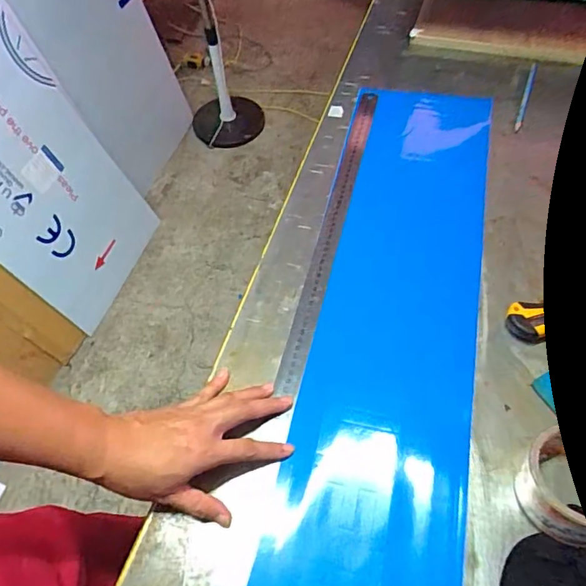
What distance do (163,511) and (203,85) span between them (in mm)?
1953

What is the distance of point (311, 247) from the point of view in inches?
24.36

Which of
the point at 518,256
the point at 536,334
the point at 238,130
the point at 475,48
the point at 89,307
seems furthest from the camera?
the point at 238,130

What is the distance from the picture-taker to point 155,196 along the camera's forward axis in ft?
5.53

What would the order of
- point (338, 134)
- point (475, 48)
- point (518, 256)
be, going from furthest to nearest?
point (475, 48)
point (338, 134)
point (518, 256)

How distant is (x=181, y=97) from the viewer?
6.113ft

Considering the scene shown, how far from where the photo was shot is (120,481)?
1.348 feet

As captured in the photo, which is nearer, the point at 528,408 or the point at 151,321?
the point at 528,408

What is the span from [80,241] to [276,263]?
977mm

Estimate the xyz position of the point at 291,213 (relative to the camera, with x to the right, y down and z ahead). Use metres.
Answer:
(-0.002, -0.105, 0.655)

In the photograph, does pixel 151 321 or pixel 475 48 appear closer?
pixel 475 48

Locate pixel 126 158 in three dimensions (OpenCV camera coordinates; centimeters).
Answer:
(-66.3, -53.6, 198.2)

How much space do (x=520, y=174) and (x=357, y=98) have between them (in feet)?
0.88

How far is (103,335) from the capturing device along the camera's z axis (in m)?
1.43

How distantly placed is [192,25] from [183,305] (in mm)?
1297

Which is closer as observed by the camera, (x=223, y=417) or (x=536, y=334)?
(x=223, y=417)

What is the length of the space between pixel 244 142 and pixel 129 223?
57.1 cm

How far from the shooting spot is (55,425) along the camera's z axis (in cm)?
38.6

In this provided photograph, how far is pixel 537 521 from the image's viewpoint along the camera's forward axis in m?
0.43

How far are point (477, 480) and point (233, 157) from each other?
154.5 cm

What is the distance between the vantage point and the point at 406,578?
0.43 m

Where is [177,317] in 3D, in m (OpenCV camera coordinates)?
(-0.337, 0.072, 1.456)

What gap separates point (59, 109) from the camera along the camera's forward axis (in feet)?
4.32
